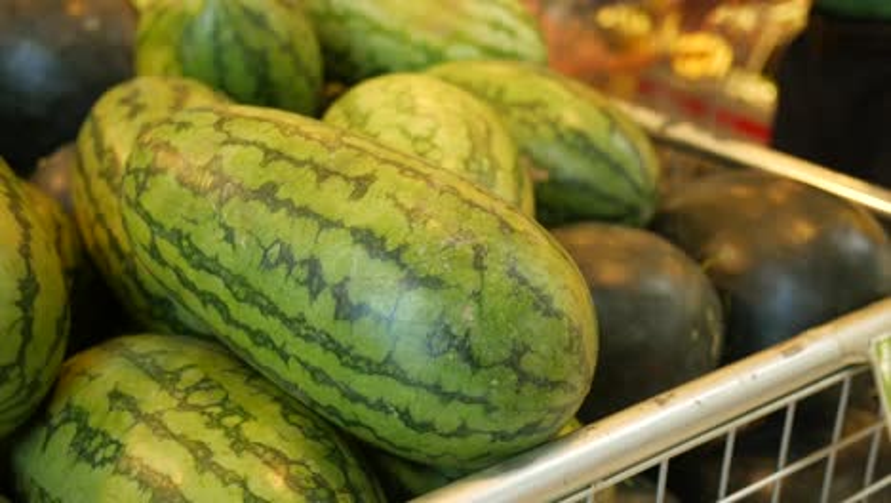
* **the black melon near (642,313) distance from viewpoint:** 1.5 metres.
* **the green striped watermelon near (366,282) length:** 0.4 metres.
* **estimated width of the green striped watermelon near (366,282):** 0.2 metres.
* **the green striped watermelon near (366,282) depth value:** 1.2 metres.
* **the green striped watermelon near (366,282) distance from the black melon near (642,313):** 0.4 metres.
